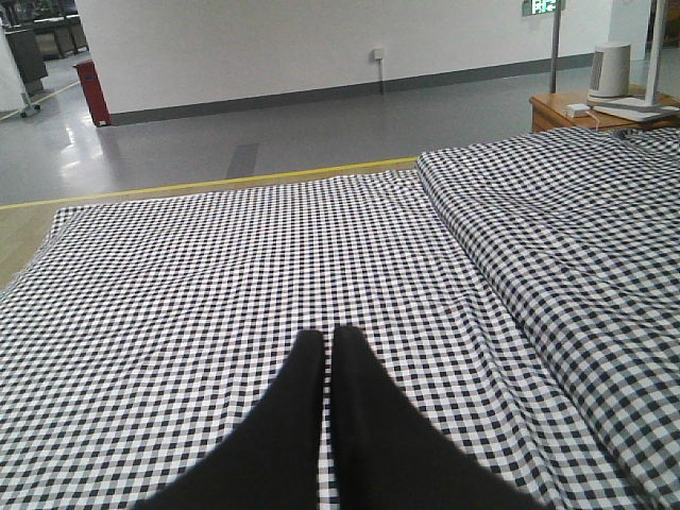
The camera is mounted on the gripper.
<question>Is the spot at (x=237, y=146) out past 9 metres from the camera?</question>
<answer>No.</answer>
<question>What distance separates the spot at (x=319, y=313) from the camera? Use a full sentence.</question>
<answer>From the lens, the spot at (x=319, y=313) is about 0.921 metres away.</answer>
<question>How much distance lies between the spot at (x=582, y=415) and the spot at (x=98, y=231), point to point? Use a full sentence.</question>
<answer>In the real scene, the spot at (x=582, y=415) and the spot at (x=98, y=231) are separated by 1.203 metres, point to point.</answer>
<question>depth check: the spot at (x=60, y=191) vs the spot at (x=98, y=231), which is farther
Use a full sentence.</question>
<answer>Of the spot at (x=60, y=191) and the spot at (x=98, y=231), the more remote from the camera is the spot at (x=60, y=191).</answer>
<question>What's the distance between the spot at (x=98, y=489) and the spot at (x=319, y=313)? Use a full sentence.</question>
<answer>The straight-line distance between the spot at (x=98, y=489) and the spot at (x=319, y=313) is 0.417 metres.</answer>
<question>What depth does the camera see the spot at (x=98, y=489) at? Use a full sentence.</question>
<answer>The depth of the spot at (x=98, y=489) is 0.650 metres.</answer>
